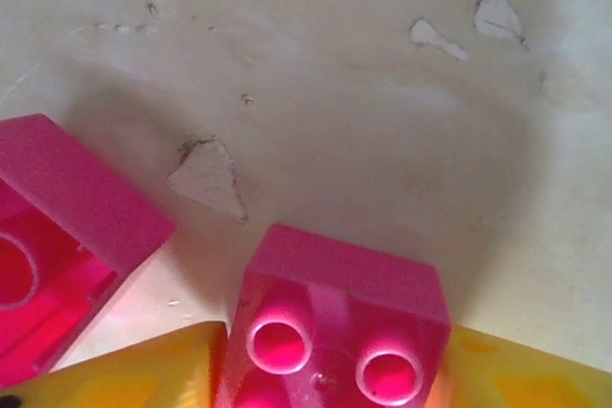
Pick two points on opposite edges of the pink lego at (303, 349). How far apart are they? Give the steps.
Real span ≈ 3.2 cm
Edge pixels: (232, 332), (434, 382)
Apparent span = sqrt((434 - 232)^2 + (382 - 332)^2) = 208 px
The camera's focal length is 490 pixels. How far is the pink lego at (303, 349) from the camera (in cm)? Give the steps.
Distance from the camera = focal length * real span / apparent span = 490 * 3.2 / 208 = 7.5 cm
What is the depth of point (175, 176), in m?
0.091
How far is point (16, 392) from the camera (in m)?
0.064
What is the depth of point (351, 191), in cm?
8.8
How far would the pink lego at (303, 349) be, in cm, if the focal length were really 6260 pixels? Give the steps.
Distance from the camera = focal length * real span / apparent span = 6260 * 3.2 / 208 = 96.3 cm
